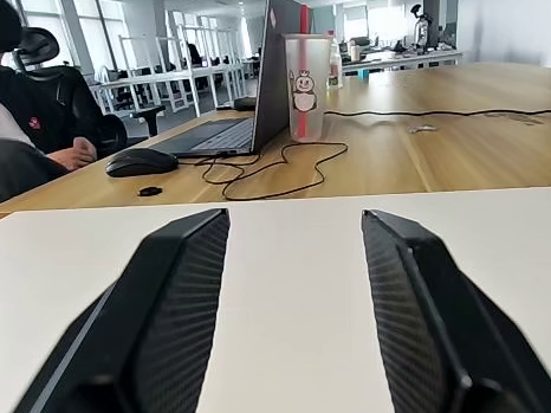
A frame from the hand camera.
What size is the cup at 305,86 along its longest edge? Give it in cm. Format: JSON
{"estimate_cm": 16.4}

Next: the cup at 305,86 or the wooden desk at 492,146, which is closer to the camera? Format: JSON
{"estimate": "wooden desk"}

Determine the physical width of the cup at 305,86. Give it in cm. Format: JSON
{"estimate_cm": 6.5}

